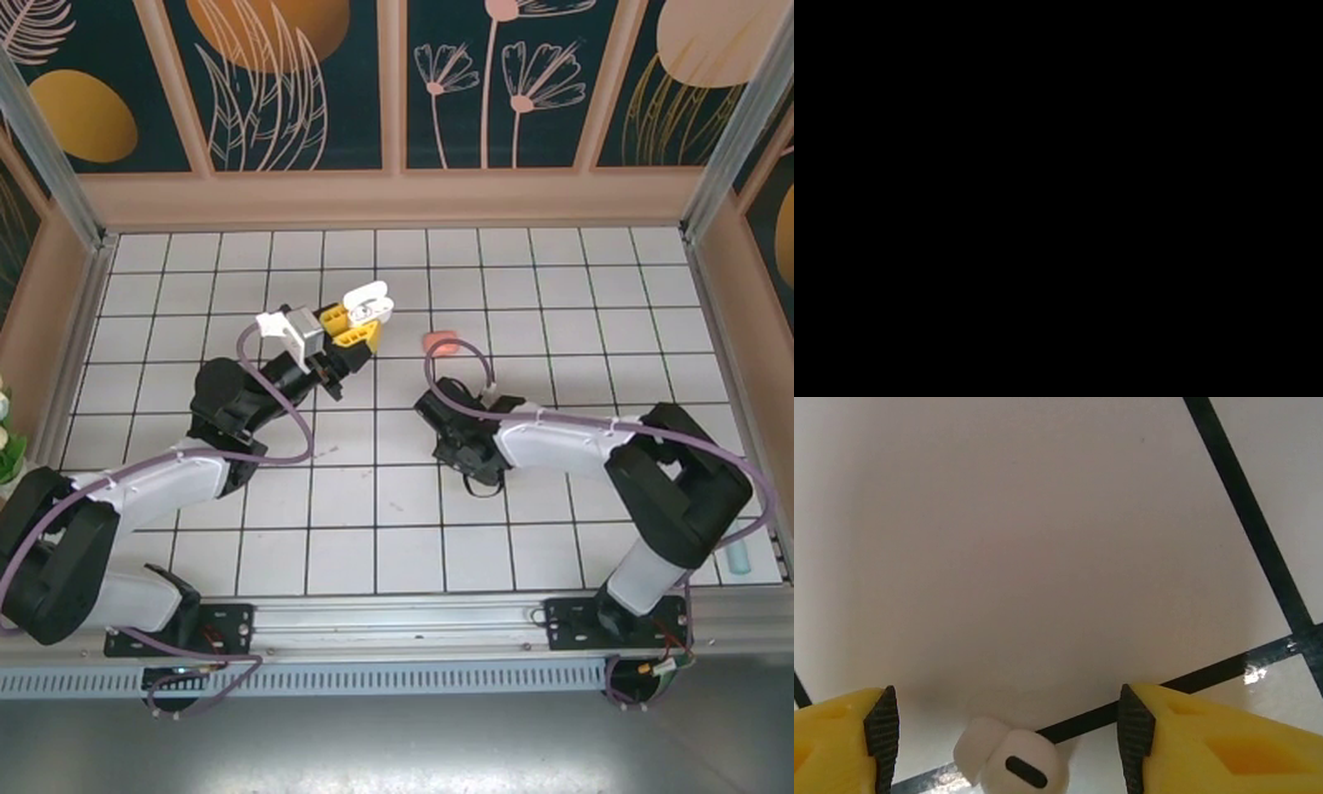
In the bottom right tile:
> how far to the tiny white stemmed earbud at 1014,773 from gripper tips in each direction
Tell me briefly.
That's 1 millimetre right, 13 millimetres down and 4 millimetres back.
